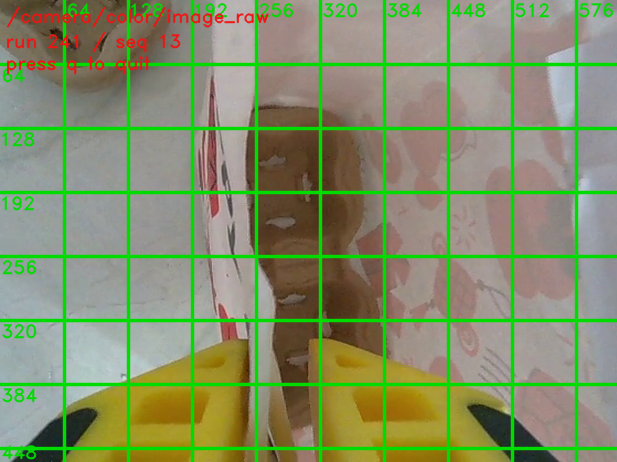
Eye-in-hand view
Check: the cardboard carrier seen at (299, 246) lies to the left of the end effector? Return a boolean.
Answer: False
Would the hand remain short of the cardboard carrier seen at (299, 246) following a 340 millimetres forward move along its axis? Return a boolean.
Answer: False
